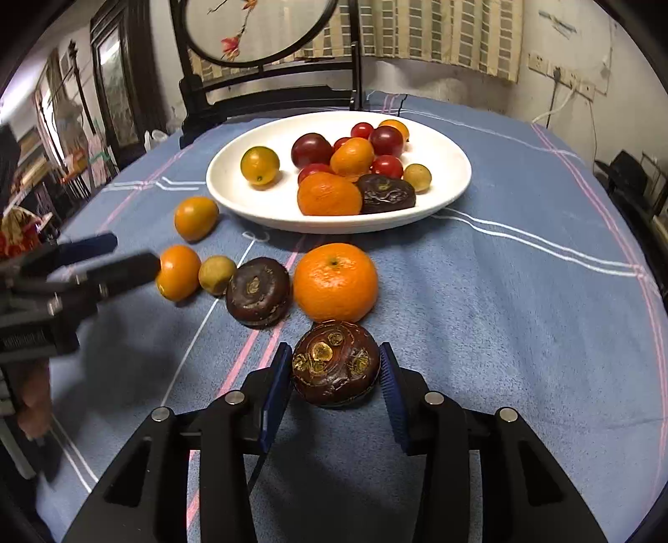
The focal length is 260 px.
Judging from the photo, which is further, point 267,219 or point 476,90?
point 476,90

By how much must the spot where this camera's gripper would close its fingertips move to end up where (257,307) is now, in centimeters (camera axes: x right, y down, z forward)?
(-4.3, -2.4, 0.4)

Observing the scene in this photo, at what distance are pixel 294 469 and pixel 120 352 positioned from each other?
0.149 m

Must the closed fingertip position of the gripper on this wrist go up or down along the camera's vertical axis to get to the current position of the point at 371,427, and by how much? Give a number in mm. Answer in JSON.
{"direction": "down", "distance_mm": 30}

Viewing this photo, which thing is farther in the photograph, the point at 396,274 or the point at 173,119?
the point at 173,119

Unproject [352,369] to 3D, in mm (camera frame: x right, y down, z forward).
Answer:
(7, 35, 102)

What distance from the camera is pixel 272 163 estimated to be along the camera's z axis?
208 mm

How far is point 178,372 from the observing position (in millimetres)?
128

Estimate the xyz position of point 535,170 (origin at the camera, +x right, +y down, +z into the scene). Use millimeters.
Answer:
(279, -159, 251)

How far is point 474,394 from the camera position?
110 mm

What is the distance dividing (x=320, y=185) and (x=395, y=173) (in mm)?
82

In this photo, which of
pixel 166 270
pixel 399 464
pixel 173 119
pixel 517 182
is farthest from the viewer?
pixel 173 119

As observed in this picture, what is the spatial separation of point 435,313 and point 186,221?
0.646 feet

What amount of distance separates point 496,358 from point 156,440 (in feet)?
0.515

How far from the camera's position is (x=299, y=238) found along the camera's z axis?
187mm

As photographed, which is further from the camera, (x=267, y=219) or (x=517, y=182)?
(x=517, y=182)

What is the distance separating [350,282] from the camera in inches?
4.73

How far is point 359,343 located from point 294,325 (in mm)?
49

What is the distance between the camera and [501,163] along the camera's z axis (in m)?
0.261

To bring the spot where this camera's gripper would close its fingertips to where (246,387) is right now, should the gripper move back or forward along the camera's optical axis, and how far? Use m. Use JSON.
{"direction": "back", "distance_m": 0.045}

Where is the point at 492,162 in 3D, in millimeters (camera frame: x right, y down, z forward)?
(204, -158, 261)

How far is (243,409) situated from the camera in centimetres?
7.1

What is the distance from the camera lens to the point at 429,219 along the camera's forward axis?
19.2 cm

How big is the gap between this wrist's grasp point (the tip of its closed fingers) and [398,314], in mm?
42

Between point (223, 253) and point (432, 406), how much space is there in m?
0.175

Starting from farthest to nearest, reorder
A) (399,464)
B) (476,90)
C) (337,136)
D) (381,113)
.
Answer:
(476,90)
(381,113)
(337,136)
(399,464)

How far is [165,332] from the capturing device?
145mm
